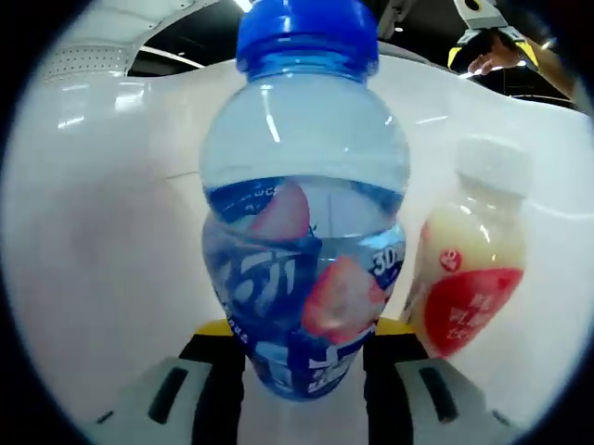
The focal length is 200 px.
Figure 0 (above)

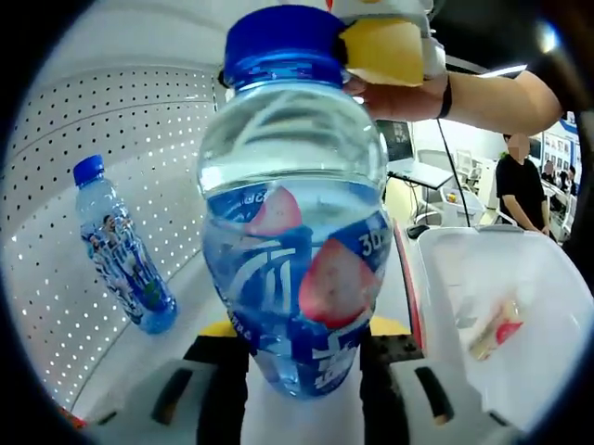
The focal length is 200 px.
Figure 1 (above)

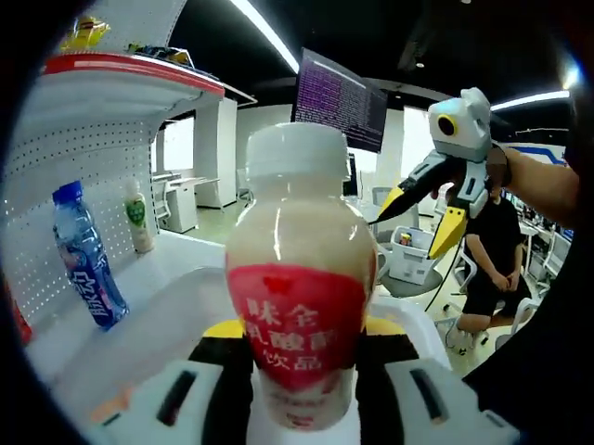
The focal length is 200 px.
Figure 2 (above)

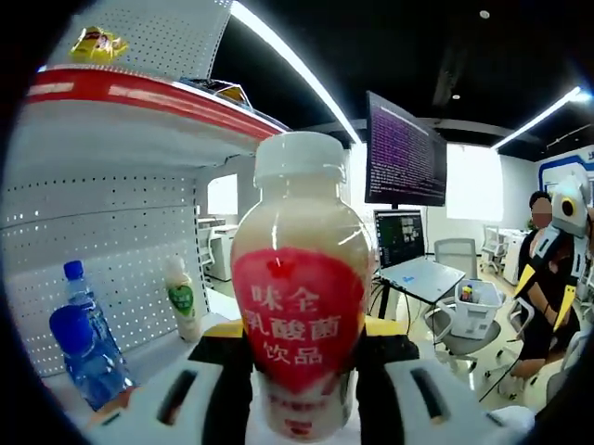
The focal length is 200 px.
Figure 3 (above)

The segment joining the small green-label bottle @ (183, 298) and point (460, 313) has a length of 115.7 cm.
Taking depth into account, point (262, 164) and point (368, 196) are 51.4 cm apart.
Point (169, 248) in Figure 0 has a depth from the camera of 10.5 cm.
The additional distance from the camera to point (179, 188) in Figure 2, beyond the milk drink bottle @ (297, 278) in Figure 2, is 242.1 cm.
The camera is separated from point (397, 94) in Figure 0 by 8.8 cm.
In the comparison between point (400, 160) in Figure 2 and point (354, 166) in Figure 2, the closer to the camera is point (354, 166) in Figure 2.
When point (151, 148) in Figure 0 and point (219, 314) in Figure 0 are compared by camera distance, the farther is point (219, 314) in Figure 0.
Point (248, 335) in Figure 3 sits 7.4 cm from the camera.
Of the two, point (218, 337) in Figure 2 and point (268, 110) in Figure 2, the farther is point (268, 110) in Figure 2.
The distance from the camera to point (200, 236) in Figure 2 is 263.5 cm.
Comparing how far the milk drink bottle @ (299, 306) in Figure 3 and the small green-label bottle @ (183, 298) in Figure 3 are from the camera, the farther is the small green-label bottle.
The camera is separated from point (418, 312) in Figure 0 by 7.9 cm.
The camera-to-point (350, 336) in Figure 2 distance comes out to 6.7 cm.
